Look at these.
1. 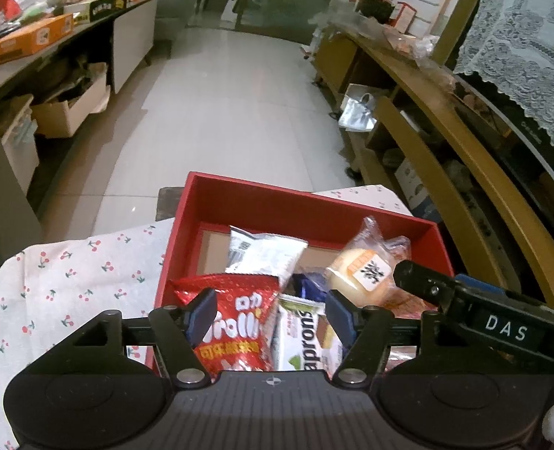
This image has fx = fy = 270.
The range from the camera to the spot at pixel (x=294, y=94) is 1227 mm.
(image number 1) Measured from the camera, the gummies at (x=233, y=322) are 187 mm away.
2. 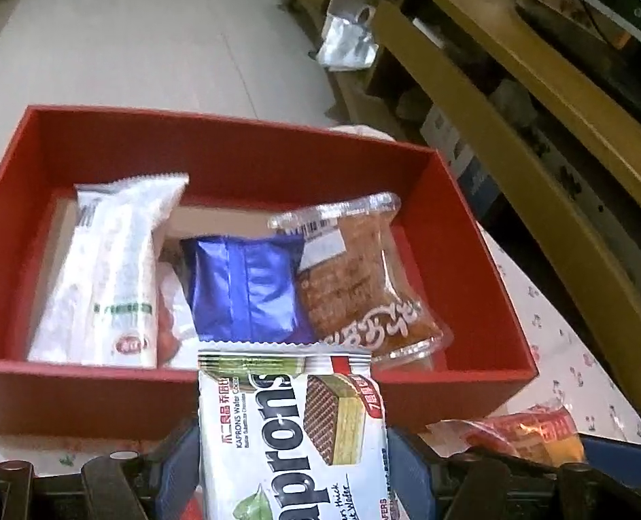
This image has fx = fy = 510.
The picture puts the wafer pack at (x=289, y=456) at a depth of 136 mm.
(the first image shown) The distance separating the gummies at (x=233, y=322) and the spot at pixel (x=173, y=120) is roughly 868 mm.
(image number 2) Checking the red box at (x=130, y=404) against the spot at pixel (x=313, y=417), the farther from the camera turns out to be the red box at (x=130, y=404).
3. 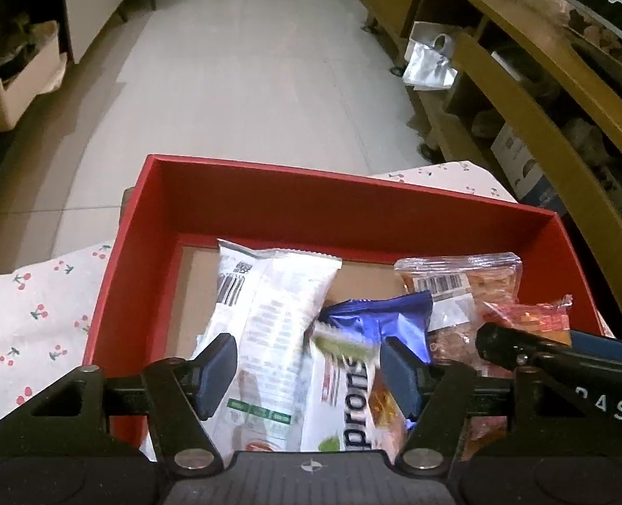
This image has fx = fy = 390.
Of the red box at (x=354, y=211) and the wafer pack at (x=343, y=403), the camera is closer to the wafer pack.
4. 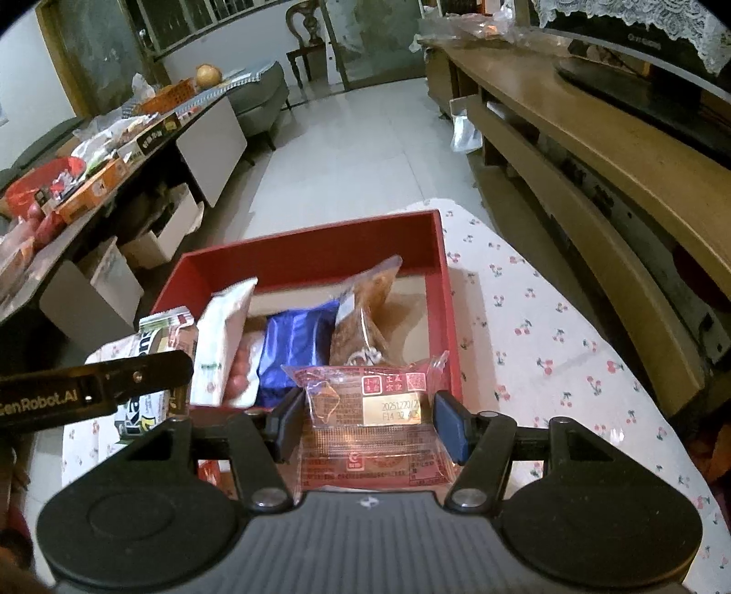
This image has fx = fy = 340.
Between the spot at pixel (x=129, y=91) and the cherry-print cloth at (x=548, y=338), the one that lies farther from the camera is the spot at pixel (x=129, y=91).
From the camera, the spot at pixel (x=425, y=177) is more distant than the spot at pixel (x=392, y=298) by 683 mm.
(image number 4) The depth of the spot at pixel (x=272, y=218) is 1047 mm.
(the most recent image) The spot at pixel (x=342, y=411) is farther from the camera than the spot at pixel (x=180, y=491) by 79 mm.
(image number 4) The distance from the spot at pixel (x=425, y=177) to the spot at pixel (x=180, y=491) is 1092 mm.
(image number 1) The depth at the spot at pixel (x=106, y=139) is 722 mm.
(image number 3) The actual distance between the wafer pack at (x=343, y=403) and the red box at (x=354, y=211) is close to 118 mm.
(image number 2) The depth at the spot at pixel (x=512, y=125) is 538 mm.
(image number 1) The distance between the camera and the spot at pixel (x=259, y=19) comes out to 1938 mm.
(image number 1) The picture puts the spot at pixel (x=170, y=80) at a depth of 1055 mm.
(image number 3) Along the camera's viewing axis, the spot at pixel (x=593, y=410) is 64 mm out.
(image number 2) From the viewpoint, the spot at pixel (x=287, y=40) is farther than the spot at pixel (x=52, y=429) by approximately 1101 mm.
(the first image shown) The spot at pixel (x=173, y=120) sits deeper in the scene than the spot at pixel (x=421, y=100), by 363 mm.
